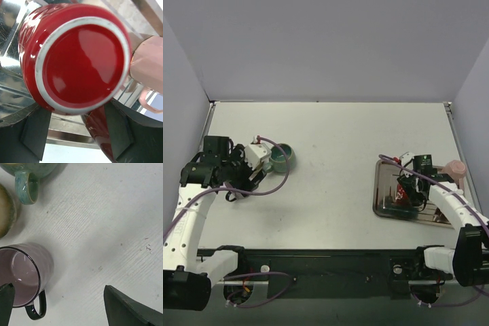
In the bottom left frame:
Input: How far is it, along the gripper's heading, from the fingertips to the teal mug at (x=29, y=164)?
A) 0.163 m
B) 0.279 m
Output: A) 0.163 m
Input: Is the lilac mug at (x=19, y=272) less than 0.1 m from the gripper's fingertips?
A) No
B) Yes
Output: A) No
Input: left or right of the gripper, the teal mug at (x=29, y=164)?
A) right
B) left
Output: B) left
